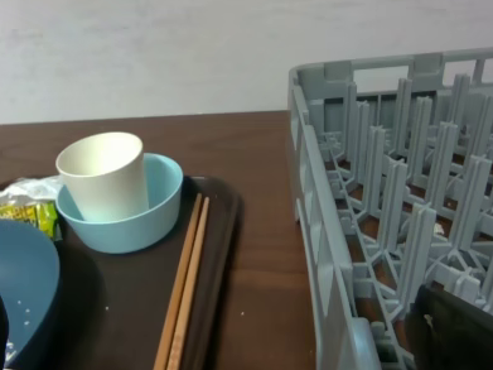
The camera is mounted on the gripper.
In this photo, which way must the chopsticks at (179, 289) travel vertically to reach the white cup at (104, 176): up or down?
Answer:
up
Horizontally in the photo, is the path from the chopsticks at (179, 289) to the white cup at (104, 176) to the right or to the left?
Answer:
left
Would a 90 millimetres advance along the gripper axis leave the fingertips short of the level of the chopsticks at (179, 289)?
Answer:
Yes.
